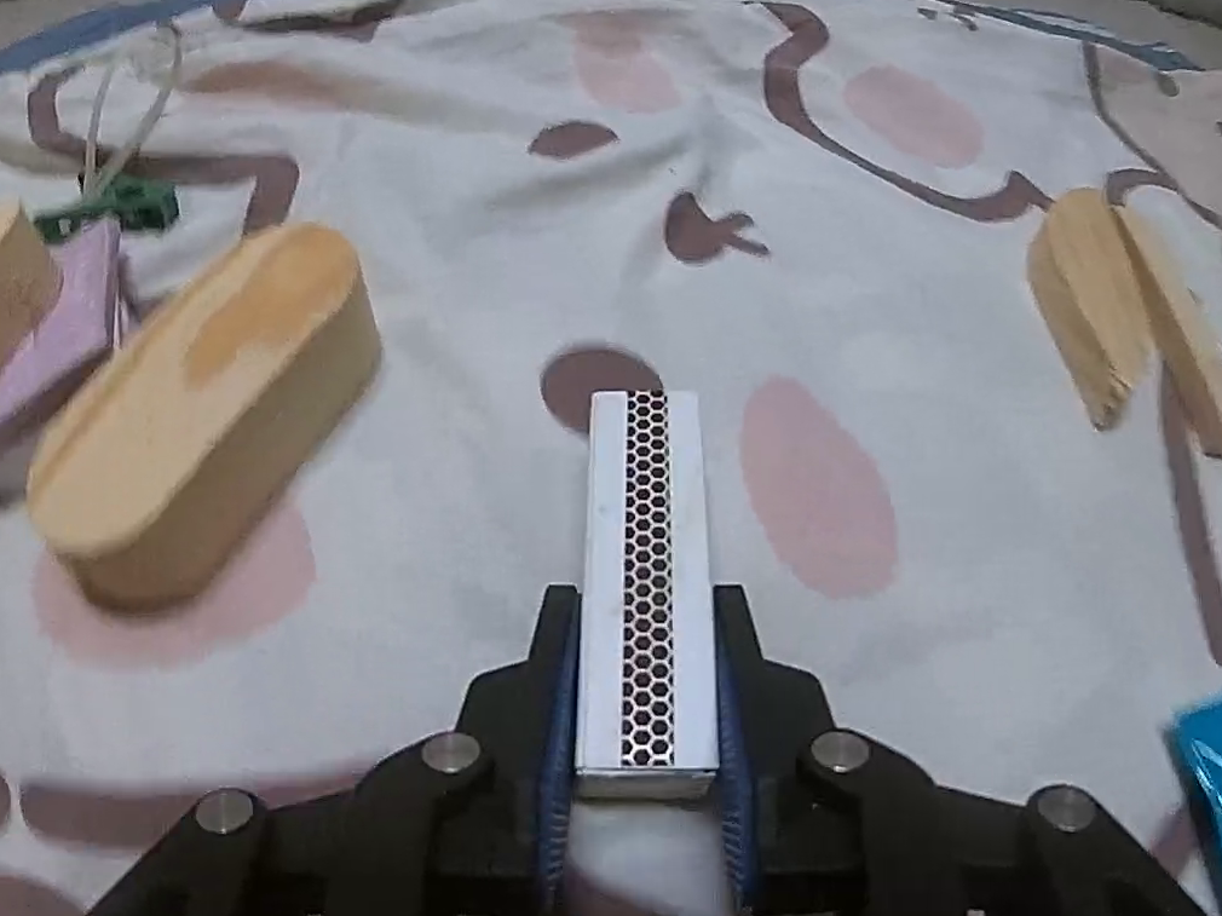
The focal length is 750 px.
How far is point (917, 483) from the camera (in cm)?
14.2
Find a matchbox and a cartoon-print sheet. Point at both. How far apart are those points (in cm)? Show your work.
Matchbox: at (645, 563), depth ≈ 11.7 cm
Cartoon-print sheet: at (451, 176), depth ≈ 17.9 cm
Offset in the image plane ≈ 9.9 cm
Depth offset = 17.9 - 11.7 = 6.2 cm
Distance = √(offset in the image plane² + depth offset²) = √(9.9² + 6.2²) = 11.7 cm
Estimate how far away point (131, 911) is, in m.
0.047
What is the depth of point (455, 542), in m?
0.126
